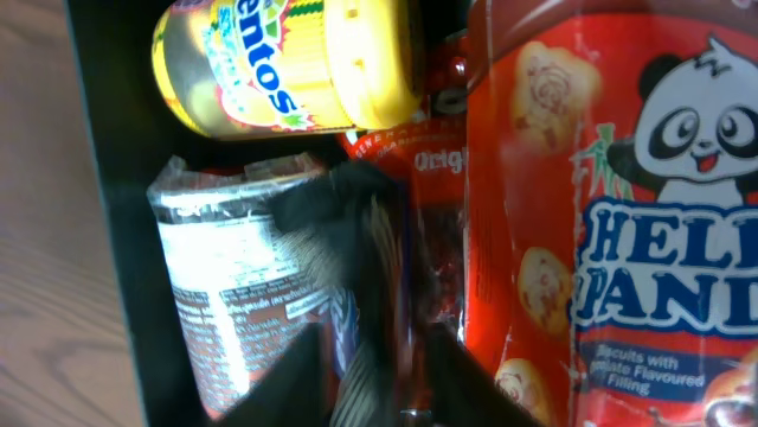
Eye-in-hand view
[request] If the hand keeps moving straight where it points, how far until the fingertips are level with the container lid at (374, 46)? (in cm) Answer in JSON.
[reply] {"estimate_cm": 5.2}
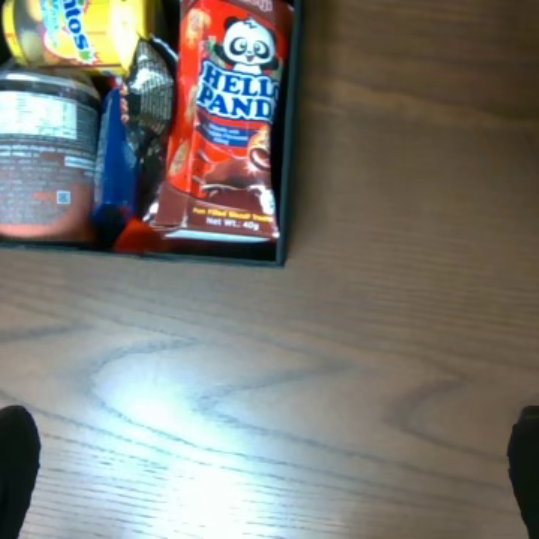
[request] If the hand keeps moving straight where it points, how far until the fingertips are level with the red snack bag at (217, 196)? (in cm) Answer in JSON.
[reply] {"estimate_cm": 18.6}
